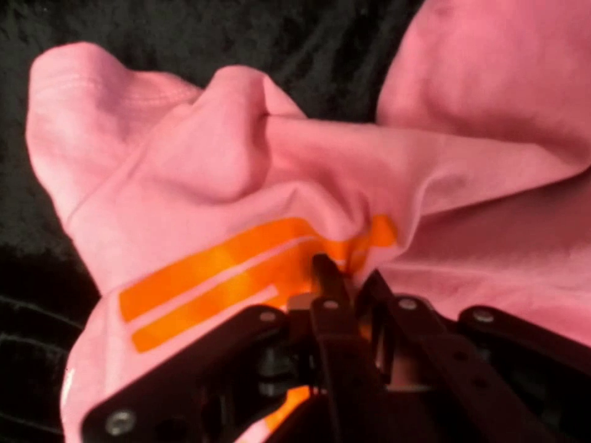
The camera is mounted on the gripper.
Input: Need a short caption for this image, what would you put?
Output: Gripper pinching pink fabric with orange stripes
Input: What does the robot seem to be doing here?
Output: Grasping or handling a garment
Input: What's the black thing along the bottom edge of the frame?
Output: A robot gripper
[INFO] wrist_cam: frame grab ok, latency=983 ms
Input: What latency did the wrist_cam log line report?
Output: The log reported a latency of 983 ms.
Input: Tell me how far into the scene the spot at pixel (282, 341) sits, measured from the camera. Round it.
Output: roughly 5 inches
